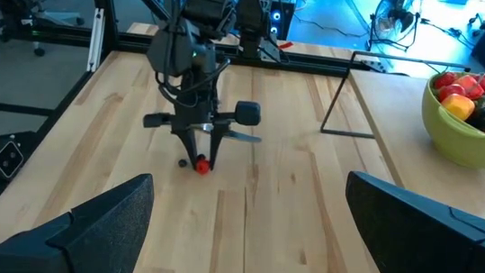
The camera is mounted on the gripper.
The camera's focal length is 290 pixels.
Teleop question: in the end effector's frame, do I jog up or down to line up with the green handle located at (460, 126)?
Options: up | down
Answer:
down
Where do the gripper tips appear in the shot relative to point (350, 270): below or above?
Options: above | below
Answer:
above
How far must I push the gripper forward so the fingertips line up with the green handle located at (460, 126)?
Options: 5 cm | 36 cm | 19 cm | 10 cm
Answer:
19 cm
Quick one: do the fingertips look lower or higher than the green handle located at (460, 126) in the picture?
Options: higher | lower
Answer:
lower
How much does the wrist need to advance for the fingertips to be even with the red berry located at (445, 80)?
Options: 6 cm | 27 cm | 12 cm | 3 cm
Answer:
27 cm
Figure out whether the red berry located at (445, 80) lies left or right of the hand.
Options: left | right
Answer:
right
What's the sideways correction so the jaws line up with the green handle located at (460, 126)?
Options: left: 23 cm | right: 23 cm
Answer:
right: 23 cm
